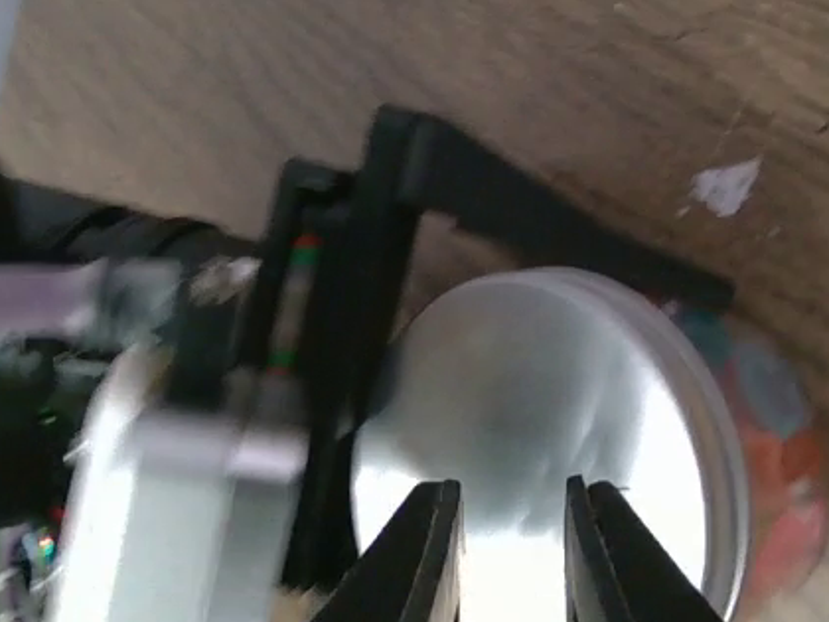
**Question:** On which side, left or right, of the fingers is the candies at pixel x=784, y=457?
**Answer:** right

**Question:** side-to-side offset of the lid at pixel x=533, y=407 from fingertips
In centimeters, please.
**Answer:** 0.4 cm to the right

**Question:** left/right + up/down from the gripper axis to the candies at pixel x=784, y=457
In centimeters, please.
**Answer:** 5.5 cm to the right, 3.1 cm down

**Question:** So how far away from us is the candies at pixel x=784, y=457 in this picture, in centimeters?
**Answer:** 15.3 cm

